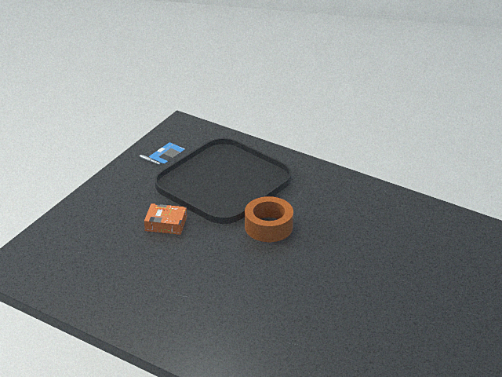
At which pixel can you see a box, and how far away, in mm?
(165, 218), 2426 mm

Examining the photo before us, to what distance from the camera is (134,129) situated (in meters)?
4.458

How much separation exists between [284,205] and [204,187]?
0.797 feet

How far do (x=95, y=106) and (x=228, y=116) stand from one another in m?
0.610

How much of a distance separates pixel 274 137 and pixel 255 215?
1976 millimetres

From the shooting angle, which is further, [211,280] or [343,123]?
[343,123]

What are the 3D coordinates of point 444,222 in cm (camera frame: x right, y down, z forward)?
(46.7, 8.2, 246.6)

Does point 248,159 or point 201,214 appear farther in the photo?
point 248,159

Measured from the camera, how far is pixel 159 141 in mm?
2749

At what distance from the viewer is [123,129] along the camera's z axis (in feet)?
14.643

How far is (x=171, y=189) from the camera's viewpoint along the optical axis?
8.425 feet

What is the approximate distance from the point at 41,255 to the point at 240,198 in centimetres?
50.8

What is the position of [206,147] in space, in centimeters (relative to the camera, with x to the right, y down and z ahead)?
(-11.8, -10.9, 271.4)

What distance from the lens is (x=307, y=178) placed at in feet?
8.571

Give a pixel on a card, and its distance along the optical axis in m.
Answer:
(166, 152), 2.705 m

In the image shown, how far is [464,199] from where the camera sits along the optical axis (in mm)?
4052

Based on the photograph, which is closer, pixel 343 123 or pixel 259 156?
pixel 259 156

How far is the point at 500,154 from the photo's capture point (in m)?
4.311

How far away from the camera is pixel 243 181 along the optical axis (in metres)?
2.599
